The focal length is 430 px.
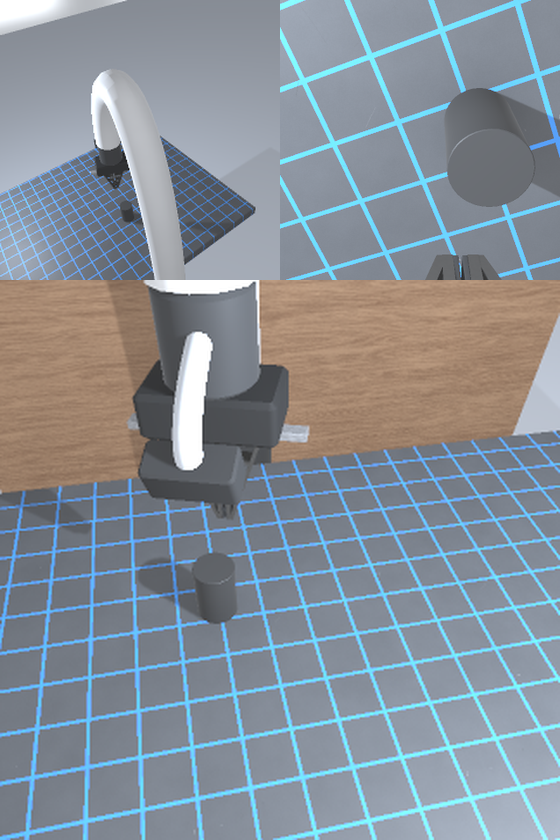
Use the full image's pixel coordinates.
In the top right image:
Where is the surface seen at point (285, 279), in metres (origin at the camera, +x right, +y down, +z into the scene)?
(-0.085, 0.088, 0.281)

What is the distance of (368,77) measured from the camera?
0.23 m

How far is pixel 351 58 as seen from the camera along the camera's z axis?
0.725ft

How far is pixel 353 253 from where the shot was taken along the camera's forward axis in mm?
271

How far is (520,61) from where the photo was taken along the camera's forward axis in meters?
0.22

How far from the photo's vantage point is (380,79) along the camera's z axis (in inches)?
8.86

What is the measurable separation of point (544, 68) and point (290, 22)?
0.13 metres

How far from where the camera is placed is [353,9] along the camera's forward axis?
0.21 metres

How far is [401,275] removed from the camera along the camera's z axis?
0.908 feet

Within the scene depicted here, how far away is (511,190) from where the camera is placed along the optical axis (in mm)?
185

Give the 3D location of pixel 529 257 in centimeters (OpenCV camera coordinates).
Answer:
(6.6, 7.1, 26.8)
